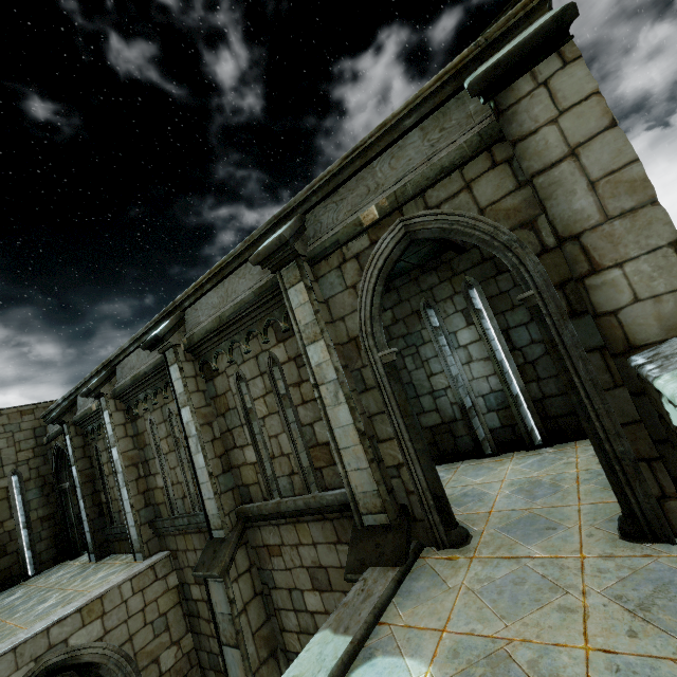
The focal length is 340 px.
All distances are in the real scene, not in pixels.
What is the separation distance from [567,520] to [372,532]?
229 centimetres

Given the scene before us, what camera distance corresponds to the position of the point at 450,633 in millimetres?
2865

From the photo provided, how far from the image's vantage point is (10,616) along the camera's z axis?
776 centimetres

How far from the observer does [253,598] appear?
6.26 metres

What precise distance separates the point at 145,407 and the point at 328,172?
7338mm

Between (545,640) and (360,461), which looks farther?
(360,461)

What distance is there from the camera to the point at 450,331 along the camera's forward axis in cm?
725

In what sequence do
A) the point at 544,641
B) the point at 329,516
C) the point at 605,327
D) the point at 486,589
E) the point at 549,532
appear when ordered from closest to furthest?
the point at 544,641 → the point at 605,327 → the point at 486,589 → the point at 549,532 → the point at 329,516

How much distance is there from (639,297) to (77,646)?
10.4 meters

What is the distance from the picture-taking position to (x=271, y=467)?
619 cm

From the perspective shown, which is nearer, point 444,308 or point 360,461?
point 360,461

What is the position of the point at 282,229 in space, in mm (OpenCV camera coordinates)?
(-813, -1603, 4957)

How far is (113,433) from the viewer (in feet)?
29.0

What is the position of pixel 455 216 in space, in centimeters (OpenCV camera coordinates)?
(133, -139, 384)

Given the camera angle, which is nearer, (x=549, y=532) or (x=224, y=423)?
(x=549, y=532)

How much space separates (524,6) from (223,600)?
9325mm

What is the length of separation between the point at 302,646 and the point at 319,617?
879mm

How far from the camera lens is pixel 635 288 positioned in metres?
2.79

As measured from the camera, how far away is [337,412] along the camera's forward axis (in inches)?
188

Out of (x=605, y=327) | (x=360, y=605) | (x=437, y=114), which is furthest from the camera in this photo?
(x=437, y=114)

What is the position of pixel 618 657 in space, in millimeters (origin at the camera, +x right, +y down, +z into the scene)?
(1813, 2067, 2193)

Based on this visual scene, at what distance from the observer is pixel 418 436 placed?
14.4 ft

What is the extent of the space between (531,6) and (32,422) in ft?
57.0
